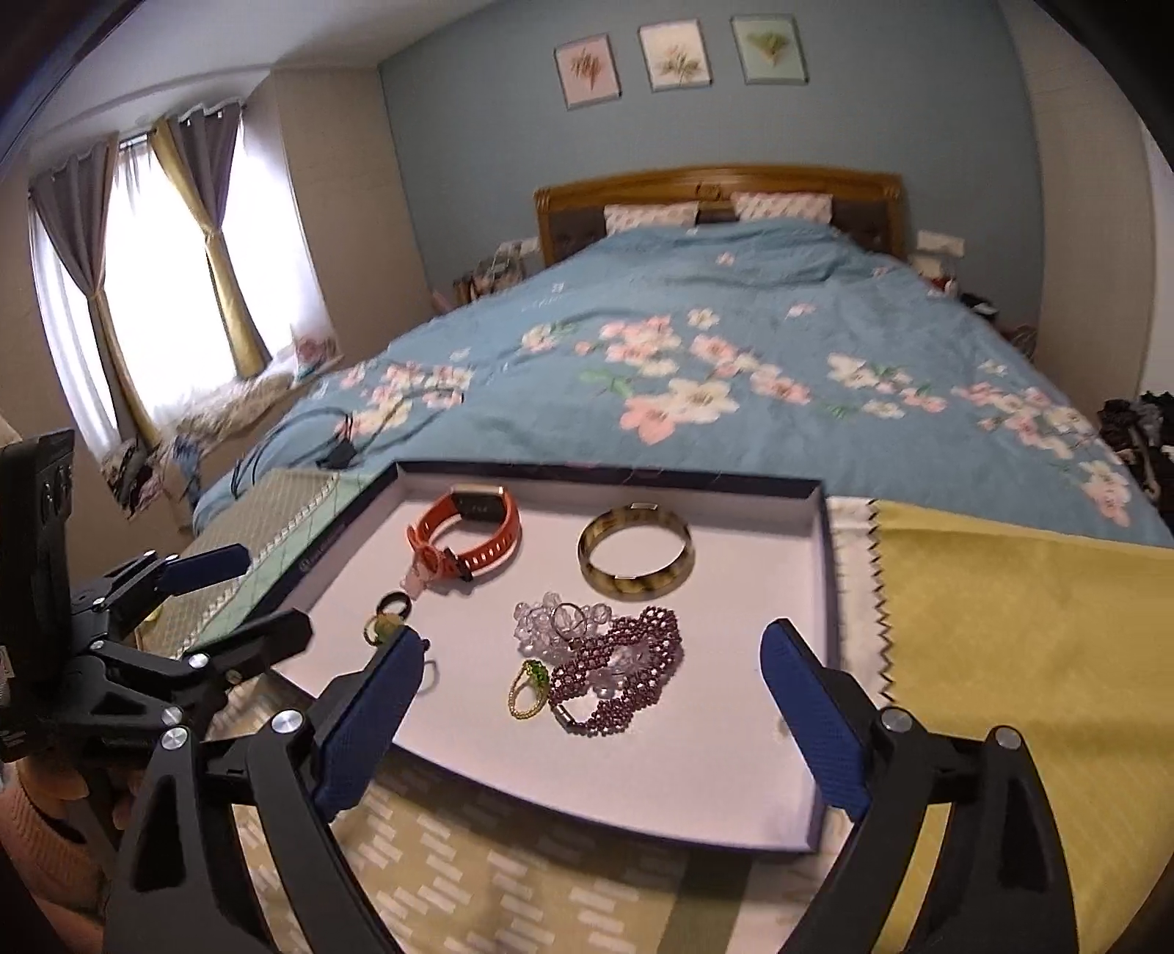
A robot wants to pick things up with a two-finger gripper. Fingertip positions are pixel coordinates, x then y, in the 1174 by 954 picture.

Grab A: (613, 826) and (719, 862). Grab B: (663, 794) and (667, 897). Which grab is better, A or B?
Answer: B

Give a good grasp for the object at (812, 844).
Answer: [[587, 867], [600, 795]]

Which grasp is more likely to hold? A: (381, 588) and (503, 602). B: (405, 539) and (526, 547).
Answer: B

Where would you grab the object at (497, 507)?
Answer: [[402, 547], [528, 543]]

